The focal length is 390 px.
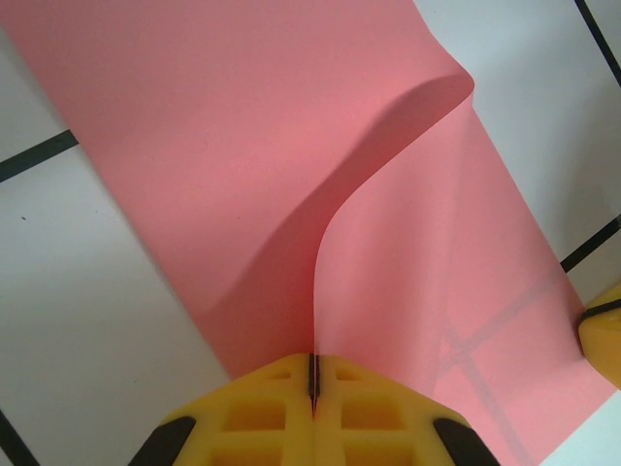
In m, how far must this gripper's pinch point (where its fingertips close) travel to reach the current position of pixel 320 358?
0.008

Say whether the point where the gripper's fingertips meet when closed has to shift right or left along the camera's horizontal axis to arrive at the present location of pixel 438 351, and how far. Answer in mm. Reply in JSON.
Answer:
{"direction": "right", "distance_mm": 34}

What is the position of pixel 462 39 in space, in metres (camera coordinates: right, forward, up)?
(0.046, 0.114, 0.059)

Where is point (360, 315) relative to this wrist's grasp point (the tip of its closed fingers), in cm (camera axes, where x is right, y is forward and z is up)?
(1.2, 0.8, 1.3)

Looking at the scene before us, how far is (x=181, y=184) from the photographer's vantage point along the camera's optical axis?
9.4cm

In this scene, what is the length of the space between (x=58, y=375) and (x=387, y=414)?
0.072 meters

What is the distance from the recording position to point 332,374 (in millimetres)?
80

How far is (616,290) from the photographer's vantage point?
4.64 inches

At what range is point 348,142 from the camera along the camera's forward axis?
0.104m

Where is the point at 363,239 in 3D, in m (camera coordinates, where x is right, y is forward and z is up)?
(0.014, 0.102, -0.001)

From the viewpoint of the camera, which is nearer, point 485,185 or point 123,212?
point 123,212

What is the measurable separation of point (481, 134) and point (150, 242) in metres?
0.098

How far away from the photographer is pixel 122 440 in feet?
0.287

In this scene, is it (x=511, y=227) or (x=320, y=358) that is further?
(x=511, y=227)

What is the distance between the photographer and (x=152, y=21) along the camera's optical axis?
0.094 metres

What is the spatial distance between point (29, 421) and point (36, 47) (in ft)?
0.278

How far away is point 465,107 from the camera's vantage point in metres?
0.113

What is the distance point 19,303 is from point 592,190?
0.163 meters

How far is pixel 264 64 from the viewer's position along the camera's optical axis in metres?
0.100

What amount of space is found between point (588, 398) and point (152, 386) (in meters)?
0.127

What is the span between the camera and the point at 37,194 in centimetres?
8.6

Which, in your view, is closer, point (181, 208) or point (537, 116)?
point (181, 208)

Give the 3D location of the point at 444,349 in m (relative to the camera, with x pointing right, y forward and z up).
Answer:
(0.038, 0.107, -0.032)

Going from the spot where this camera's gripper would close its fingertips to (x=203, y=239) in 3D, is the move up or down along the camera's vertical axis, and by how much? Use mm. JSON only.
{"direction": "up", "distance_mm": 33}

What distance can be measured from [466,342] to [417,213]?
1.56 inches
